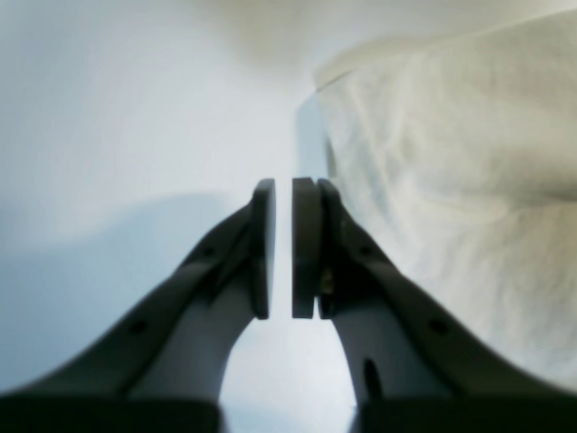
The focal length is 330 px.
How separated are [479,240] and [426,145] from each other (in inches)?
2.16

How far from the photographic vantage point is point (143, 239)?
0.582ft

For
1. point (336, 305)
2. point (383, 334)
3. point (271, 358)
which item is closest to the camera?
point (383, 334)

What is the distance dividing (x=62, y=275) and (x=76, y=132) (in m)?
0.084

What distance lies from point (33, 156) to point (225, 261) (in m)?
0.152

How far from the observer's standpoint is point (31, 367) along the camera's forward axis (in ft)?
0.704

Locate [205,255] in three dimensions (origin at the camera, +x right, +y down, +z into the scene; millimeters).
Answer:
(-22, 10, 85)

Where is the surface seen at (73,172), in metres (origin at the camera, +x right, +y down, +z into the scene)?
(-0.112, -0.023, 0.170)

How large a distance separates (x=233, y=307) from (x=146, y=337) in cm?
3.2

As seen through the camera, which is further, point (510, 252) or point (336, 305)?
point (510, 252)

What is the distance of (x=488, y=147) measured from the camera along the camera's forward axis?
146 millimetres

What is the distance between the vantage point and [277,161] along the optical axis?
157mm

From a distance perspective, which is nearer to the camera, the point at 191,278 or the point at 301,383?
the point at 191,278

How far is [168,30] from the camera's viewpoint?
0.146 meters

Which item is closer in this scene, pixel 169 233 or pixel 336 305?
pixel 336 305

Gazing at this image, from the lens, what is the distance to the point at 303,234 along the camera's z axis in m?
0.094

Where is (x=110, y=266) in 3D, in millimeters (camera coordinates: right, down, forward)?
(-100, 28, 185)

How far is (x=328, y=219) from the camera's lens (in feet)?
0.321

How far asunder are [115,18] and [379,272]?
0.518 feet

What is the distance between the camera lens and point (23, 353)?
0.212 metres

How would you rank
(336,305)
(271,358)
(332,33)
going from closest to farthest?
(336,305) → (332,33) → (271,358)

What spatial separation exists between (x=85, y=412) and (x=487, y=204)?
0.549 ft

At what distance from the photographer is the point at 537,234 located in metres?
0.155
